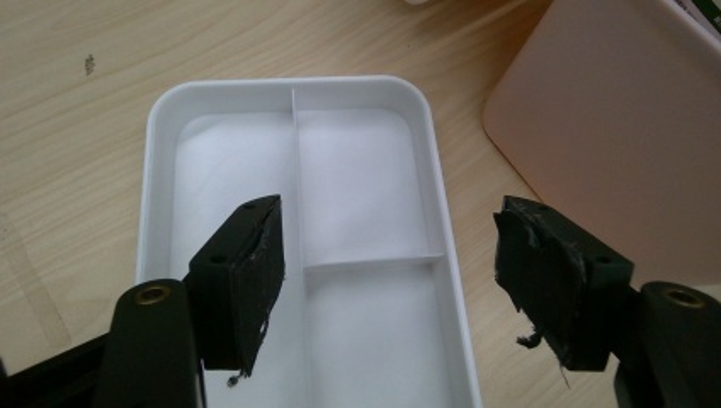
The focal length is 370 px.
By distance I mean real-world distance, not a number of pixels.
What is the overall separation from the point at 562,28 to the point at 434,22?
0.133 meters

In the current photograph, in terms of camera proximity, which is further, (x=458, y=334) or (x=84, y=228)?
(x=84, y=228)

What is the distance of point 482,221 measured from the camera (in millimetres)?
226

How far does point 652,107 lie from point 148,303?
175 millimetres

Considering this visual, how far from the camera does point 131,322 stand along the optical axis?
0.061m

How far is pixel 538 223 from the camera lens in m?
0.083

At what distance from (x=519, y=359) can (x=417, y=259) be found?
8.0 centimetres

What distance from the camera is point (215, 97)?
22.3 cm

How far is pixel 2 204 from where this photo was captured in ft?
0.680

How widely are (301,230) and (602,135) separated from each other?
0.156m

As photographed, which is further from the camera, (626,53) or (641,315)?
(626,53)

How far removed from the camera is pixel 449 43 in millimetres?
266

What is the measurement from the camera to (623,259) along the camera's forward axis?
0.225 ft

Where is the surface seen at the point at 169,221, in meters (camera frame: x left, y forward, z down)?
(0.109, 0.209, 0.010)

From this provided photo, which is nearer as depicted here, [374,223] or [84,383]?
[84,383]

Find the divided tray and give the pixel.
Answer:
(162,153)

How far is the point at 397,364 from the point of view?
19.8 centimetres

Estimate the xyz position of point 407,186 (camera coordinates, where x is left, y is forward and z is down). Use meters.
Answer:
(-0.029, 0.230, -0.011)
